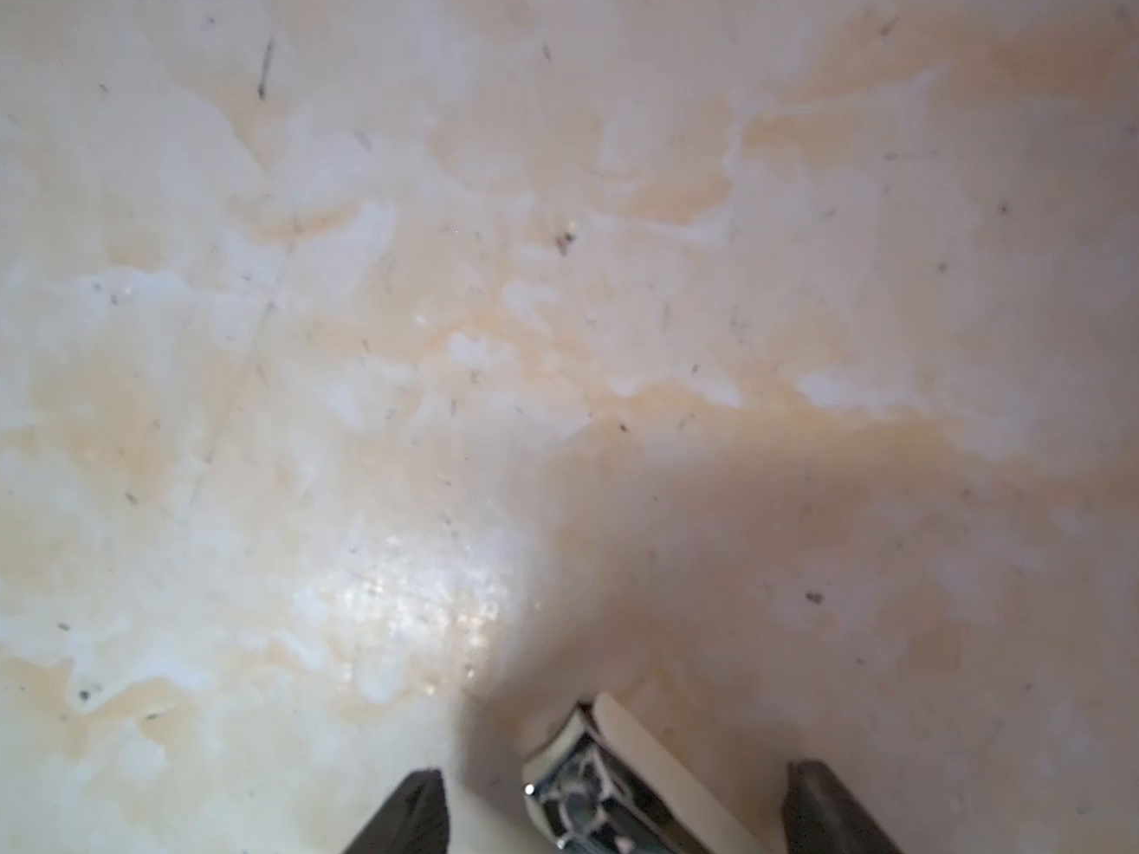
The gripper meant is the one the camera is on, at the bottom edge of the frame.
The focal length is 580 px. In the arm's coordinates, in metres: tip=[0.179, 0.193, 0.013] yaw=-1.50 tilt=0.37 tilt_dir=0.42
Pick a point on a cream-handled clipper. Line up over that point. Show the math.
Cream-handled clipper: at (618, 804)
Where the gripper would land: (606, 822)
Gap right in the image ≈ 0.002 m
Gap up in the image ≈ 0.006 m
Image right, in the arm's axes = (cos(yaw), sin(yaw)) = (cos(-1.50), sin(-1.50)) = (0.071, -0.997)
Image up, in the arm's axes = (-sin(yaw), cos(yaw)) = (0.997, 0.071)
Move = gap right × image right + gap up × image up = 0.002 × (0.071, -0.997) + 0.006 × (0.997, 0.071) = (0.006, -0.002) m
Target = tip + move = (0.179, 0.193) + (0.006, -0.002) = (0.185, 0.191) m
Length of the move = √(0.006² + (-0.002)²) = 0.006 m
Already lined up (within 0.02 m)? 0.006 < 0.02, so yes
